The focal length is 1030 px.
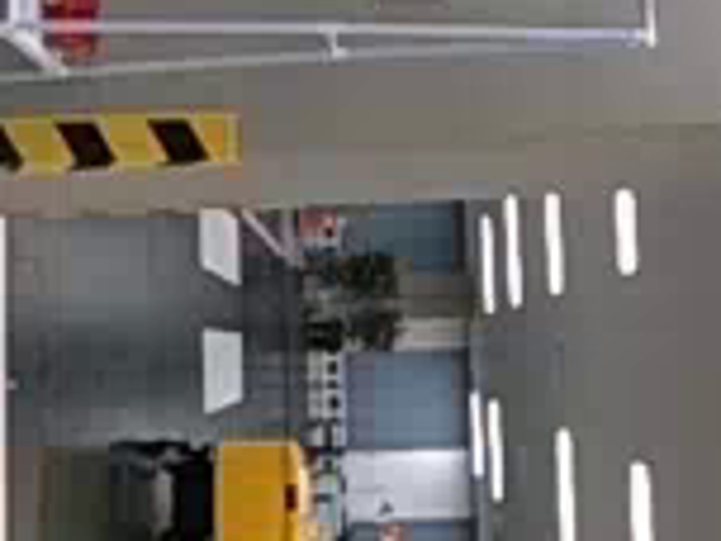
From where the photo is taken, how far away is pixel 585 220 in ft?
25.596

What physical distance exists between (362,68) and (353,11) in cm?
11.9

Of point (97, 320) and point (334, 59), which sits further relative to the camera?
point (97, 320)

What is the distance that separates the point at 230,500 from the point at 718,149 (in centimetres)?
308.1

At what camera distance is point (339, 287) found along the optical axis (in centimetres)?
1442.7

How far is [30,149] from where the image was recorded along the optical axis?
2.043 meters

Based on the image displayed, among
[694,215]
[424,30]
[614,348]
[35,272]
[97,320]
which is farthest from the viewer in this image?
[614,348]

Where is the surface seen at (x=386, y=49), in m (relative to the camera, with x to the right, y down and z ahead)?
(0.047, -0.414, 1.923)

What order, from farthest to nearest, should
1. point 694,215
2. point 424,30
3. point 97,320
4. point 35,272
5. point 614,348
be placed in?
point 614,348, point 694,215, point 97,320, point 35,272, point 424,30

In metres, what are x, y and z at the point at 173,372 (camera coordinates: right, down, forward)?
(-1.034, 0.558, 5.624)

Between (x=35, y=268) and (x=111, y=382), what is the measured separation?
107.2 centimetres

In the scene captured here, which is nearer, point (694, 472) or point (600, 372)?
point (694, 472)

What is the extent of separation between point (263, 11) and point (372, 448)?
1258.4 centimetres

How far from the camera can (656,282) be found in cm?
596.9

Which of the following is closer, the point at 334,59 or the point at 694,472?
the point at 334,59

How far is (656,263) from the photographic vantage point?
19.540 feet

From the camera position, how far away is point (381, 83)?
6.659ft

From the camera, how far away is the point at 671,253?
566.7 centimetres

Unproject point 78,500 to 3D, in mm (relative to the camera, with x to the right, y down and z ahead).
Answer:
(-1042, 846, 3755)

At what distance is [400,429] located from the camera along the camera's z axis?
14.280 m

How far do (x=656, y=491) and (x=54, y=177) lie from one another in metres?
4.767

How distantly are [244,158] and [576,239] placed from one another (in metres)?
6.267

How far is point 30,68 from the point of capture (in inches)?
78.97
